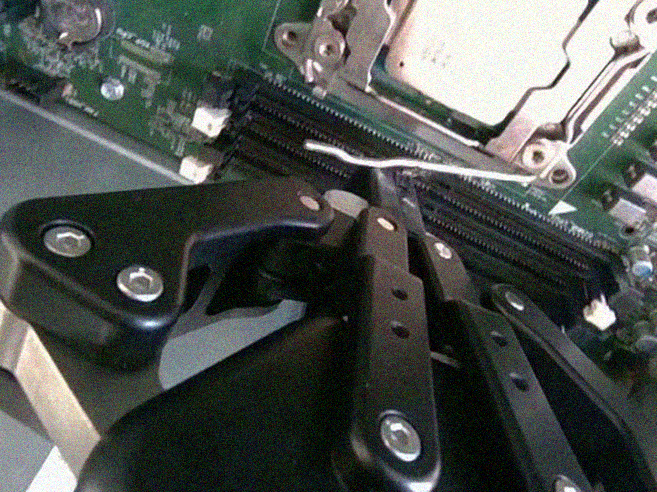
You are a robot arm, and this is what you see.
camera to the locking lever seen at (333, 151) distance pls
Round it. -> about 7 inches
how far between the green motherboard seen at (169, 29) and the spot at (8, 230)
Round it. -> about 4 inches
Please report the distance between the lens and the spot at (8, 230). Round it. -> about 3 inches
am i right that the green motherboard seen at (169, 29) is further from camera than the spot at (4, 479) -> yes
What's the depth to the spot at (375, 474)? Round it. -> about 2 inches
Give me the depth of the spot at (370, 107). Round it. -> about 6 inches
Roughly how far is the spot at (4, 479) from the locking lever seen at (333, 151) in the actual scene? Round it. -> about 5 inches
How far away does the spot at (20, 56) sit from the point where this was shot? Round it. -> about 7 inches
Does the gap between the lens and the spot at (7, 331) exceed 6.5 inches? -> no
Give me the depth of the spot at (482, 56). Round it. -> about 5 inches
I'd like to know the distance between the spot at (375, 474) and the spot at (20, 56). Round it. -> about 7 inches
